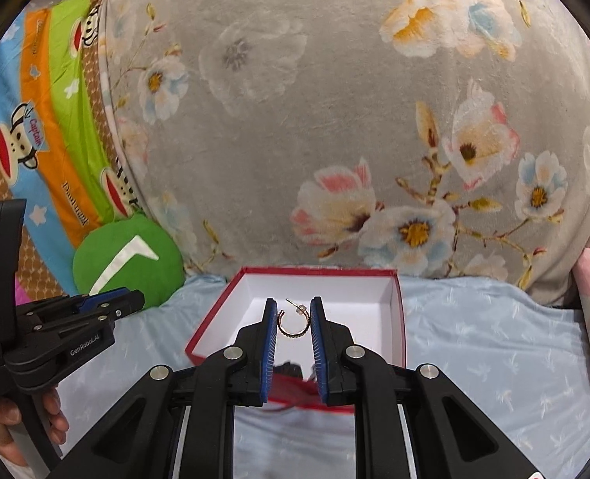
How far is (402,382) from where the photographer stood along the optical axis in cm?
6.3

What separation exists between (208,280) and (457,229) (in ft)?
2.19

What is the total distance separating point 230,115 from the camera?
41.7 centimetres

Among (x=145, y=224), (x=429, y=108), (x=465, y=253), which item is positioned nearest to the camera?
(x=429, y=108)

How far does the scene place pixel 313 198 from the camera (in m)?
0.48

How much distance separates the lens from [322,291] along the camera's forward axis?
19.75 inches

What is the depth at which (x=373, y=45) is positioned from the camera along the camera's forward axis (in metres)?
0.28

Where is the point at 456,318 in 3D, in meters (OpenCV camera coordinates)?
(0.321, 0.154, 0.384)

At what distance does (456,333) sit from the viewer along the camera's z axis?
0.36 meters

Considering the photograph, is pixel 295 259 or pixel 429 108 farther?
pixel 295 259

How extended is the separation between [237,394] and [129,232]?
0.73 meters

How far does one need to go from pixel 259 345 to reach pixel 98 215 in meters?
0.80

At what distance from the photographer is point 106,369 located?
361 millimetres

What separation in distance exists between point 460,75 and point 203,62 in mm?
476

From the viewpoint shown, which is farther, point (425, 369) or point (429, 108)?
point (429, 108)

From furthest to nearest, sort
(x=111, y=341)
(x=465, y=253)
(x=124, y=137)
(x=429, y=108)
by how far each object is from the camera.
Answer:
(x=124, y=137), (x=465, y=253), (x=429, y=108), (x=111, y=341)

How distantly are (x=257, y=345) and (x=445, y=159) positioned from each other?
0.43 meters

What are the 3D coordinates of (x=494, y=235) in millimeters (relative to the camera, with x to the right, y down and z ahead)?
(430, -14, 392)

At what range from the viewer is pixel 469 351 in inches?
13.04

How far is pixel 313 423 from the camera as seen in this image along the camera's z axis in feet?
0.92

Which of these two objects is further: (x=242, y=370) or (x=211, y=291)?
(x=211, y=291)

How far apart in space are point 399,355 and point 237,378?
318 mm

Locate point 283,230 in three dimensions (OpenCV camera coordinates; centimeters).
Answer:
(-2.5, -2.0, 54.4)
